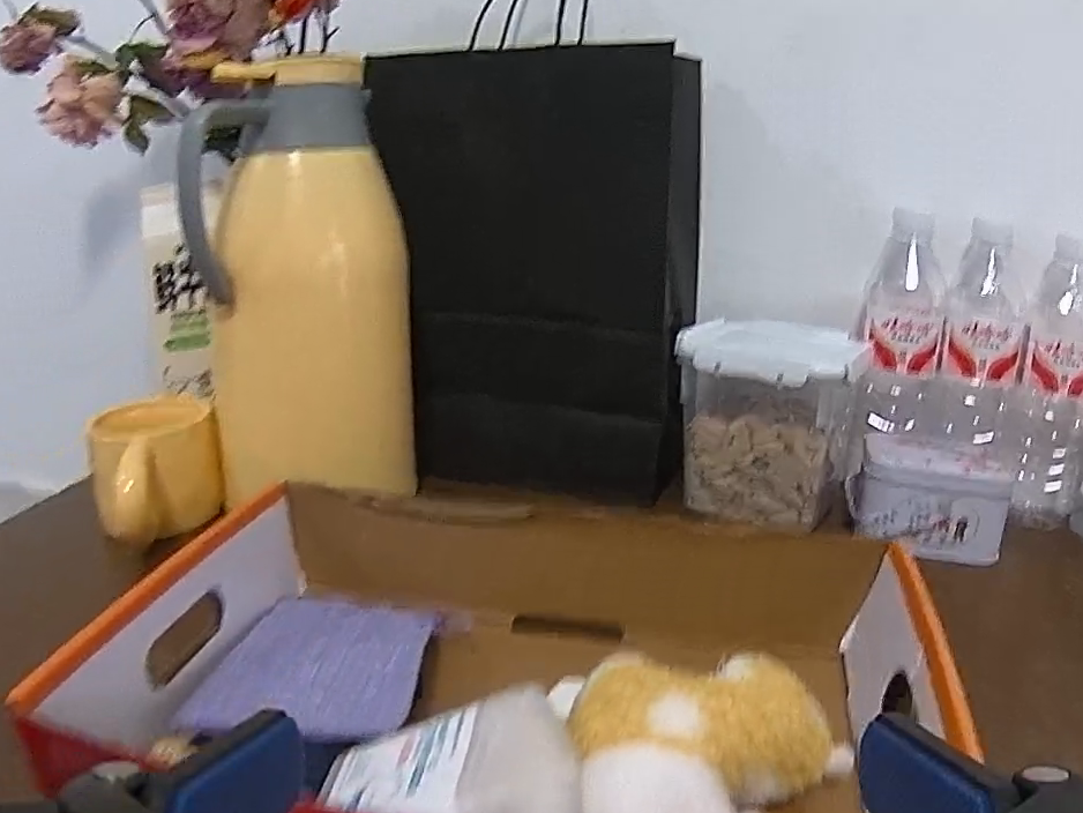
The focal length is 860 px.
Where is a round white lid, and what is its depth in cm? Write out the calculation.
Pixel: (777, 352)
Edge pixels: (677, 341), (859, 362)
Span in the image = √((859 − 677)² + (362 − 341)²) = 183 px
True span ≈ 12.4 cm
Distance from the camera = focal length × true span / span in the image = 860 × 12.4 / 183 = 58.3 cm
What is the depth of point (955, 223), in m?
0.59
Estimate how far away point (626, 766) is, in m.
0.28
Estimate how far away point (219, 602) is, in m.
0.40
